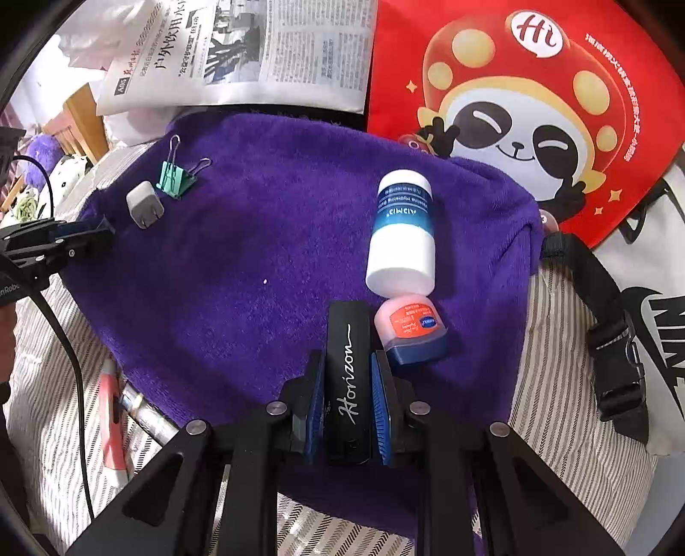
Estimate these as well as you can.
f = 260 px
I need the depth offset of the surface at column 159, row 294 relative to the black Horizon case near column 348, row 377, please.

The surface at column 159, row 294 sits 32 mm further back.

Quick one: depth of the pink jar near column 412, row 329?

That's 120 mm.

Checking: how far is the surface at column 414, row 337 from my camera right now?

I'd say 119 mm.

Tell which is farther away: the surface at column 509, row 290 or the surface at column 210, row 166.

The more distant is the surface at column 210, row 166.

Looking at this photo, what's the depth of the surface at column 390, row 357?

About 121 mm.

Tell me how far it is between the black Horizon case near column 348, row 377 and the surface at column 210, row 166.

Close to 217 mm.

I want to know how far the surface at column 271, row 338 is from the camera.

Close to 136 mm.

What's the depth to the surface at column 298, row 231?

Roughly 168 mm.

